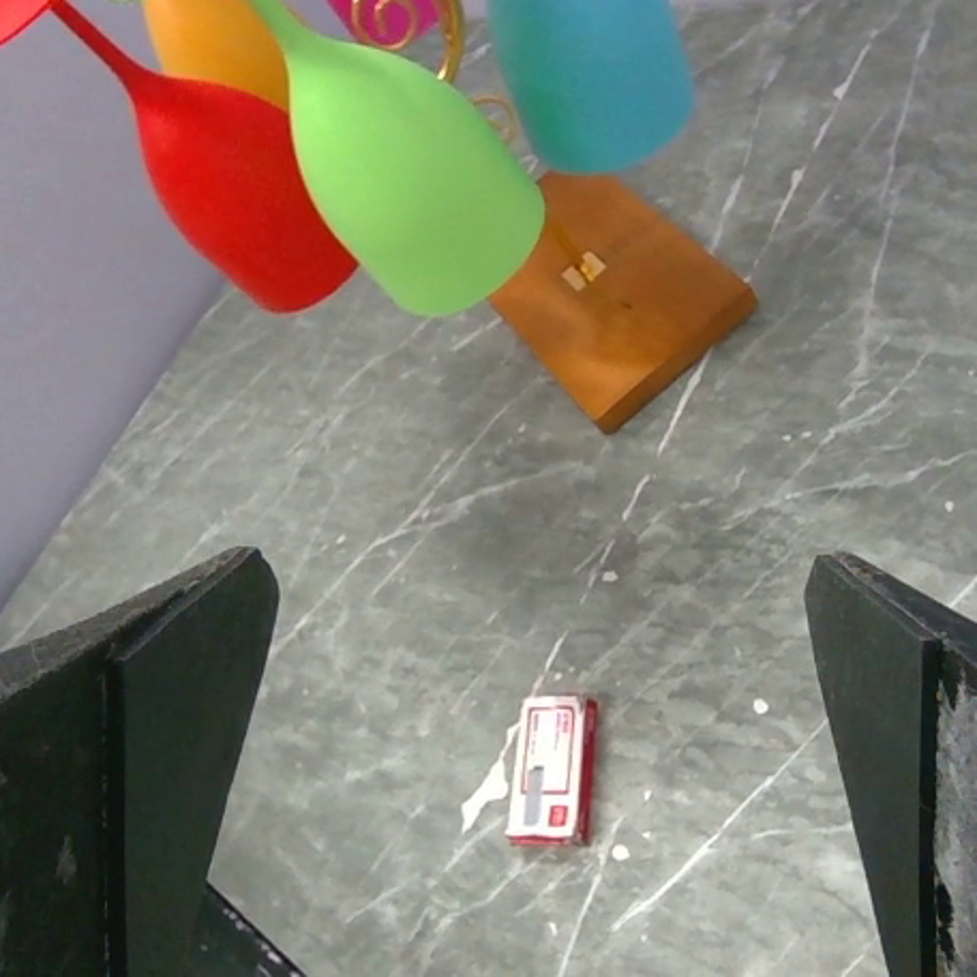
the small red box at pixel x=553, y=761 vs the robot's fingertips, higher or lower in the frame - lower
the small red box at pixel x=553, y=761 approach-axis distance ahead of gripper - 10 cm
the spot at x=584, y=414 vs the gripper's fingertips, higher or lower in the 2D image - higher
